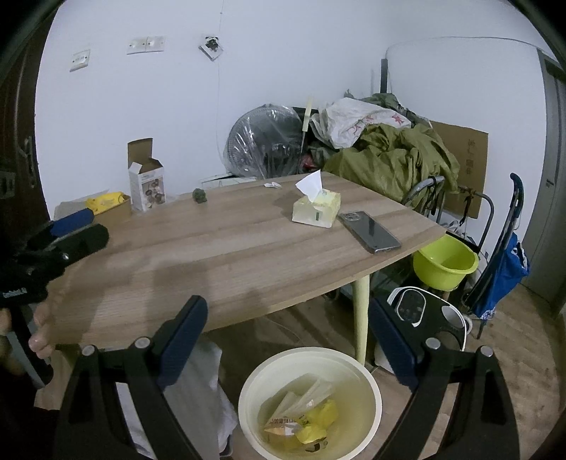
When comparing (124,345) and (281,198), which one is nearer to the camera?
(124,345)

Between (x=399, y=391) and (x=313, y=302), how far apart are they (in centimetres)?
70.2

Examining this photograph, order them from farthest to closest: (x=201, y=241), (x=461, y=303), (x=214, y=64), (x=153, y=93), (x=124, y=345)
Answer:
(x=461, y=303) → (x=214, y=64) → (x=153, y=93) → (x=201, y=241) → (x=124, y=345)

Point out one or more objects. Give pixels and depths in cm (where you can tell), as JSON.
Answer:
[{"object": "cream trash bin", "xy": [368, 386], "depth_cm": 28.4}, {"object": "phone", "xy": [370, 232], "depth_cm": 43.2}, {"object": "tissue box", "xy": [317, 209], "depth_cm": 45.7}, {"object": "yellow packet", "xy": [106, 202], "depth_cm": 47.0}, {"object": "plastic-wrapped fan", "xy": [265, 142], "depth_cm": 89.6}, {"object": "green basin", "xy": [446, 265]}]

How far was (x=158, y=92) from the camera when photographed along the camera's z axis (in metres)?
0.632

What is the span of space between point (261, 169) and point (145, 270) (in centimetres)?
72.9

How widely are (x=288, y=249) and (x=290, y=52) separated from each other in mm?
1175

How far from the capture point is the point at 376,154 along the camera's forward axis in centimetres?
77.9

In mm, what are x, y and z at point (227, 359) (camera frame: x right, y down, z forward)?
(-271, 571, 864)

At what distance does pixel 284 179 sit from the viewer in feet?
2.658

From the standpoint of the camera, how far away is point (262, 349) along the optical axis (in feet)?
3.067

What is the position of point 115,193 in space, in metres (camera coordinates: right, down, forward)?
(-0.532, -0.133, 0.510)

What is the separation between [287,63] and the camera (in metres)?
0.924

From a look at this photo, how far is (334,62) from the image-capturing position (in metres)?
1.114

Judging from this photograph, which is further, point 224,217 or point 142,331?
point 224,217

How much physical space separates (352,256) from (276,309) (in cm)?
17.3

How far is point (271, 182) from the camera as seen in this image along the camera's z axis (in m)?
0.780

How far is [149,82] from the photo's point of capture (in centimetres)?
58.2
